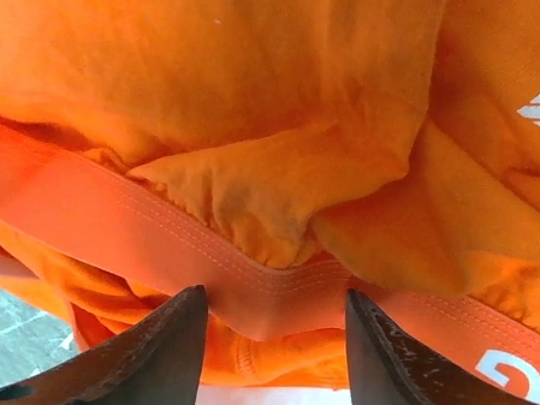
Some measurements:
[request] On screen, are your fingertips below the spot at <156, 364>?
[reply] no
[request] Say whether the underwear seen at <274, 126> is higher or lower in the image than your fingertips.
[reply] higher
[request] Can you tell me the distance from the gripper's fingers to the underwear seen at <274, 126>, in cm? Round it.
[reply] 5 centimeters
